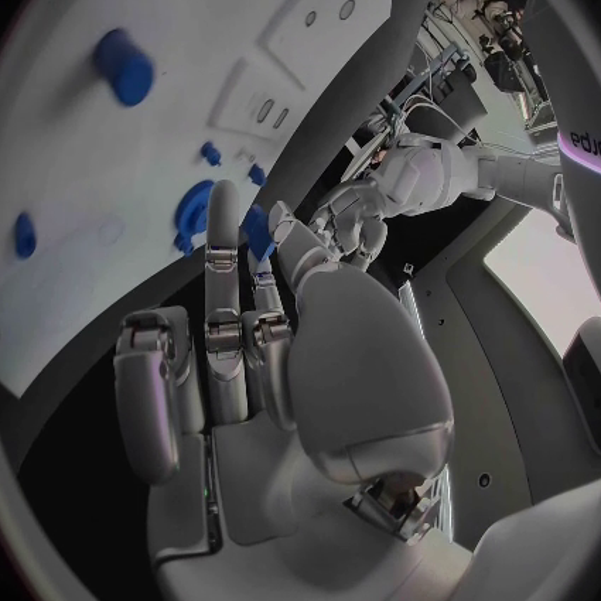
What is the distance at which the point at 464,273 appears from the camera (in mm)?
1905

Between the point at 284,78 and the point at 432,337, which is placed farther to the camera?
the point at 432,337

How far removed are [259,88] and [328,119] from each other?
0.251m

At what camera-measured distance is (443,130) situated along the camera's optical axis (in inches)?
35.06

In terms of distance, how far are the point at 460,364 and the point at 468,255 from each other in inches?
56.90

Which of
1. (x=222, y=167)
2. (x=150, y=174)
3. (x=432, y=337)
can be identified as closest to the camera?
(x=150, y=174)

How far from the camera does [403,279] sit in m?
3.077

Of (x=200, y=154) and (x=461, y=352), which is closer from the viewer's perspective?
(x=200, y=154)

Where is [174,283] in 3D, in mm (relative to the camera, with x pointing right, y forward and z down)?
(-217, 286, -22)

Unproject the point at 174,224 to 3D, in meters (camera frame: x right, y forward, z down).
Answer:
(-0.141, 0.179, -0.067)

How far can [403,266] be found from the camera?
3010mm

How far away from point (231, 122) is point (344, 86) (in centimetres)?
24.4

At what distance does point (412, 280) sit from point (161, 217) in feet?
11.450

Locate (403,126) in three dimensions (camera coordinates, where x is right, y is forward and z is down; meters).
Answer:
(0.734, 1.013, -0.999)

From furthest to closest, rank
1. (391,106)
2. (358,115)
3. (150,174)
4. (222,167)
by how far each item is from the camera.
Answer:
1. (391,106)
2. (358,115)
3. (222,167)
4. (150,174)

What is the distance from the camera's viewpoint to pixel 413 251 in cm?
282.4

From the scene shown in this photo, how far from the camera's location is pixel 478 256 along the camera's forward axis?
178.3 cm

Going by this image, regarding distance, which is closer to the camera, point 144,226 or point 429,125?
point 144,226

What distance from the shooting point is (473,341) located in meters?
1.354

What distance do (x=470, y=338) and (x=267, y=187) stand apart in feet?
6.816

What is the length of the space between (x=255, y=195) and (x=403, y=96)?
1252mm

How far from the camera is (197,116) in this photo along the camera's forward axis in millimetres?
107

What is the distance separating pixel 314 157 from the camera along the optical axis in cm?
44.0
